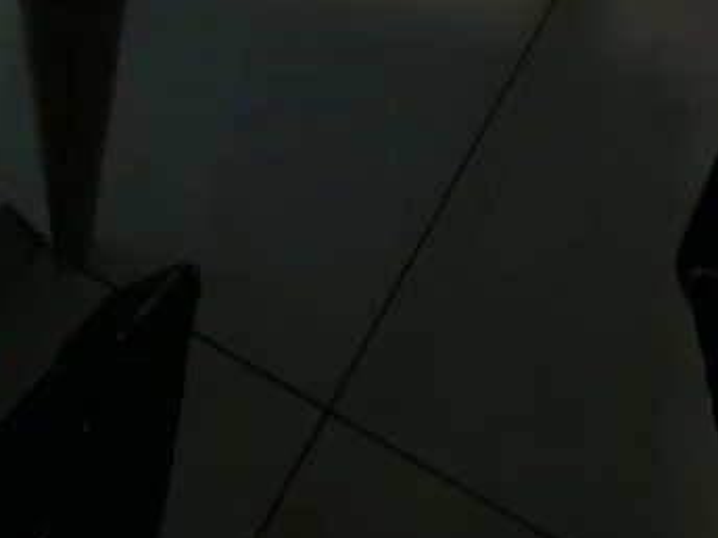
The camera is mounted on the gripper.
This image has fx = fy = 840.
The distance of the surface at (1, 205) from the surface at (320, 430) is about 29.9 cm.
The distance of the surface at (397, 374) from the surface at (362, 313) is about 5.8 cm.
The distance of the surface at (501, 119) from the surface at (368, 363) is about 26.3 cm.
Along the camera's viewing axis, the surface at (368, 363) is 68.9 cm out.
